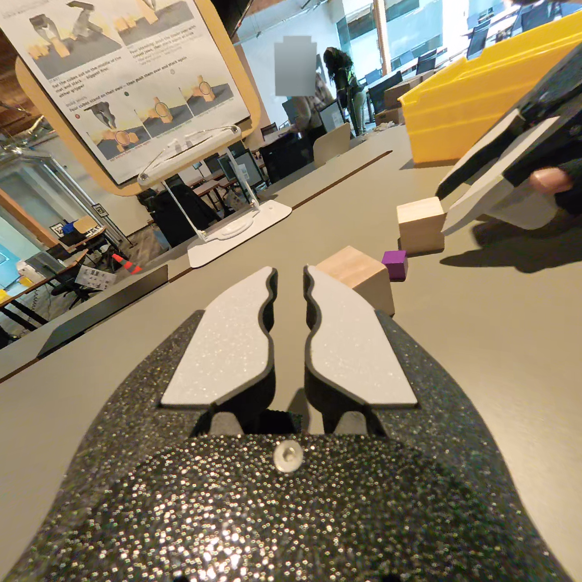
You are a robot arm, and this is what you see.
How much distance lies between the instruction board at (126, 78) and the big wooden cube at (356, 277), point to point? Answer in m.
0.524
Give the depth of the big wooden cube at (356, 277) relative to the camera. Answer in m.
0.183
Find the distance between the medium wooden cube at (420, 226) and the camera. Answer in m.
0.234
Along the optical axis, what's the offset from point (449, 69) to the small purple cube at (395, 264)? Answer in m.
-0.192
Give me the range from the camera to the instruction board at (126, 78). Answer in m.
0.409
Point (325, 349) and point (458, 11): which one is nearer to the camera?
point (325, 349)
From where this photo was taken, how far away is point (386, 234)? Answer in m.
0.300
